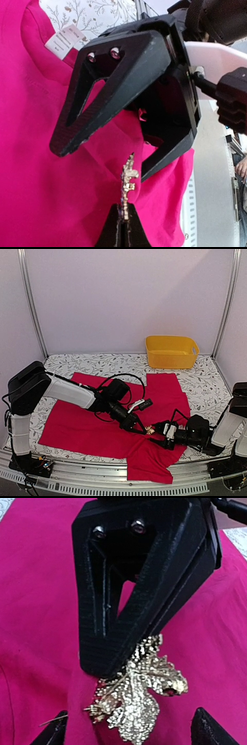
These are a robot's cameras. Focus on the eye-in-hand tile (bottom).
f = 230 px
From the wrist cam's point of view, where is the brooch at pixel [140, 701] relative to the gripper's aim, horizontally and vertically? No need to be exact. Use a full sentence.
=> Before approaching the brooch at pixel [140, 701], the arm must first move 3 millimetres to the right and 25 millimetres up.
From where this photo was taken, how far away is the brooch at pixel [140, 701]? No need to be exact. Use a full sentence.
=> The brooch at pixel [140, 701] is at a depth of 74 millimetres.
